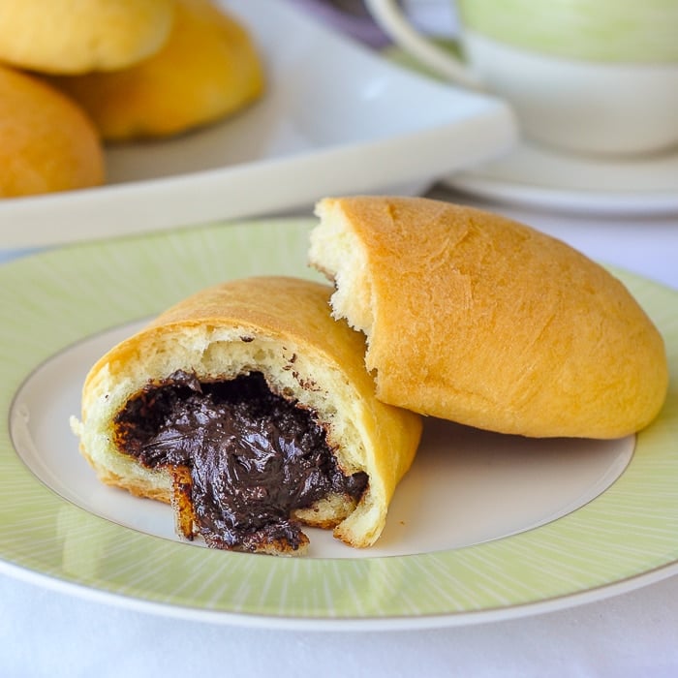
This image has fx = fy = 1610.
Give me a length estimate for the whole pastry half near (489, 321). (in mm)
73 mm.
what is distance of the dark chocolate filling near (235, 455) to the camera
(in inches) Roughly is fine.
12 in.
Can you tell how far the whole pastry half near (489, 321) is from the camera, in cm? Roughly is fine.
30 cm.
